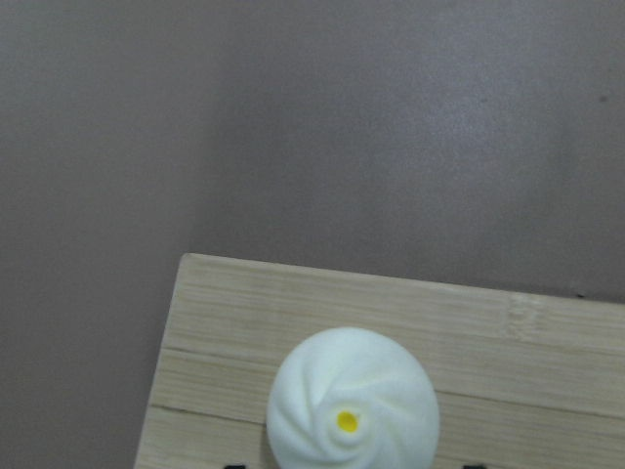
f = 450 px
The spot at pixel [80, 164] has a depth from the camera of 0.235m.
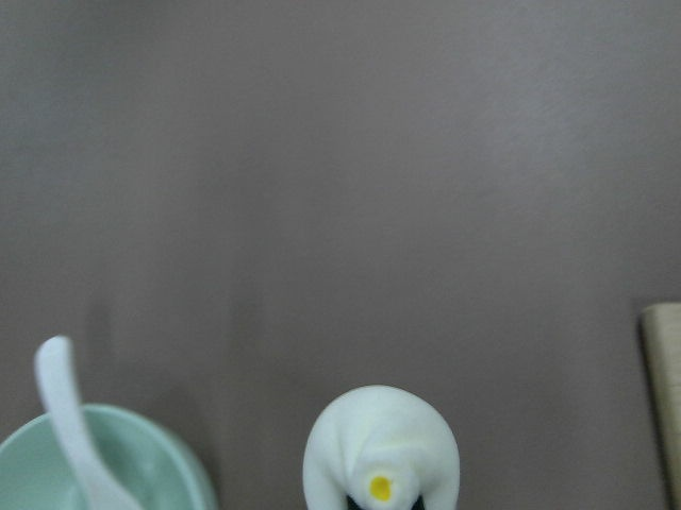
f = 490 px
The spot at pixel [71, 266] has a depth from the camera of 0.330m.
